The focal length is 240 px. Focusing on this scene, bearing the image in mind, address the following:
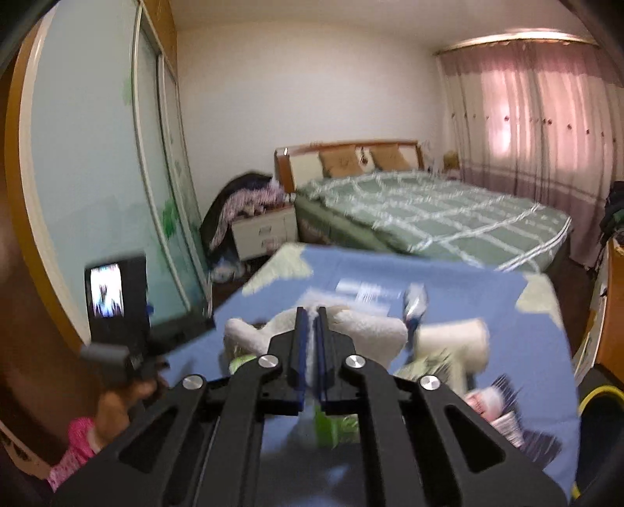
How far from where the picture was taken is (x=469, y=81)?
201.7 centimetres

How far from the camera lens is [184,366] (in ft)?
0.962

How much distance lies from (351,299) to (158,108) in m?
1.683

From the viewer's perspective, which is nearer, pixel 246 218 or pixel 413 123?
pixel 246 218

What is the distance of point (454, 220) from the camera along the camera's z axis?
119.3 cm

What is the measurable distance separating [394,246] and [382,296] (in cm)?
70.0

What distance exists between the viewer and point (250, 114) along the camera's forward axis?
2.041m

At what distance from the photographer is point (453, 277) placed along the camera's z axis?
0.385 m

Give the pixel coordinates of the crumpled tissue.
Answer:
(363, 326)

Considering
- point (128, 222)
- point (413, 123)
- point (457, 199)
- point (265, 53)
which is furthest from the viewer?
point (413, 123)

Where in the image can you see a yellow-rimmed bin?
(601, 402)

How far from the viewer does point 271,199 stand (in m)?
2.077

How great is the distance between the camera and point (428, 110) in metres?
2.609

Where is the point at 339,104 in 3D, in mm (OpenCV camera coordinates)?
(331, -1687, 2273)

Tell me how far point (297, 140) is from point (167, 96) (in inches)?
54.73

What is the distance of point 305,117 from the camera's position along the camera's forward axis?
2225 mm

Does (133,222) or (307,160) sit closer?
(133,222)

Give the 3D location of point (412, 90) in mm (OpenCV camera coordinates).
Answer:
(1381, -2234, 2435)

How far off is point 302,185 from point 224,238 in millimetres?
936
